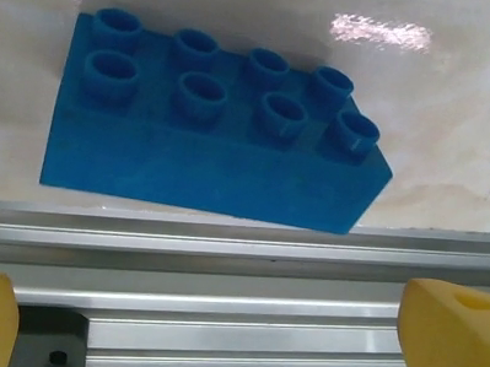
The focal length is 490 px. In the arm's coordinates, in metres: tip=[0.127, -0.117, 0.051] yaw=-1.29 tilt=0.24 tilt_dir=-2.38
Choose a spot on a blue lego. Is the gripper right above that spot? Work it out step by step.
Blue lego: pixel (179, 120)
Spot straight below the gripper: (189, 155)
Offset right in the picture ≈ -0.003 m
Offset up in the picture ≈ 0.033 m
Picture right, in the arm's axes = (cos(yaw), sin(yaw)) = (cos(-1.29), sin(-1.29)) = (0.277, -0.961)
Picture up, in the arm's axes = (-sin(yaw), cos(yaw)) = (0.961, 0.277)
Move = offset right × picture right + offset up × picture up = -0.003 × (0.277, -0.961) + 0.033 × (0.961, 0.277) = (0.031, 0.012) m
Goal = tip + move = (0.127, -0.117) + (0.031, 0.012) = (0.158, -0.105) m
Length of the move = √(0.031² + 0.012²) = 0.033 m
Lined up (within 0.02 m)? 0.033 ≥ 0.02, so no
